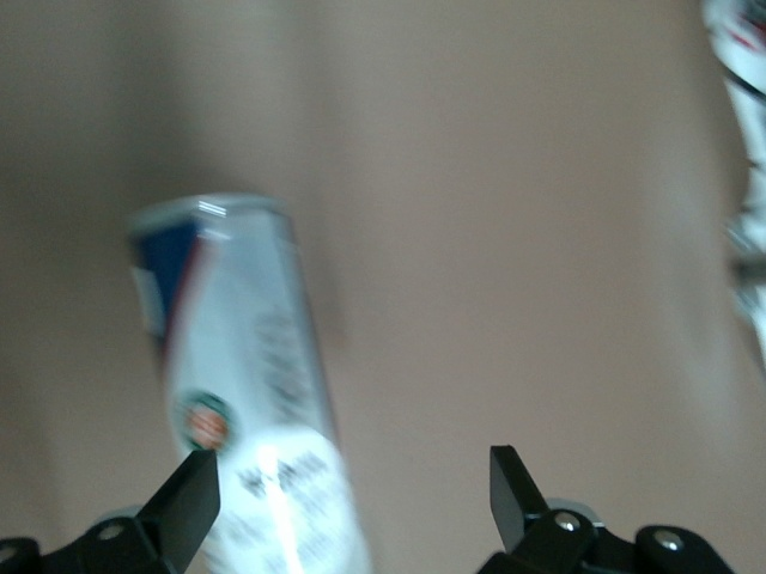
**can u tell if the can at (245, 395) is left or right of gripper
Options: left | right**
left

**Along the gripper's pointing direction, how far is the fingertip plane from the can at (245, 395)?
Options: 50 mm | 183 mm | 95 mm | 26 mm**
26 mm

